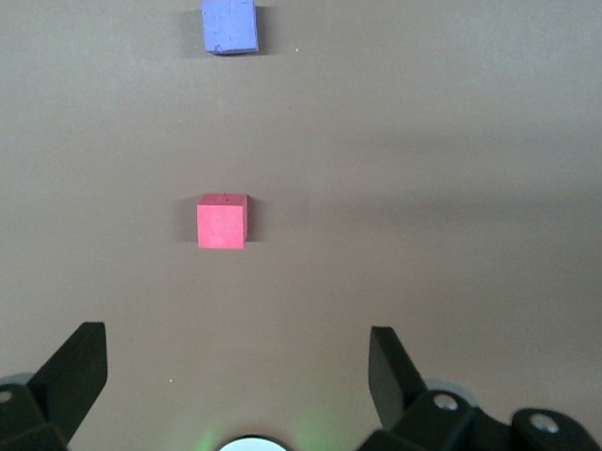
(1) Reading the photo as a north-up map, which of the purple-blue cube at (230,25) or the pinkish-red cube at (223,223) would you reach first when walking in from its southern edge?
1: the purple-blue cube 2: the pinkish-red cube
Solution: 2
(2) Ranking the objects by how close they appear to the image's bottom edge, closest first, does the purple-blue cube at (230,25) rank above the pinkish-red cube at (223,223)?
1: yes 2: no
Solution: 2
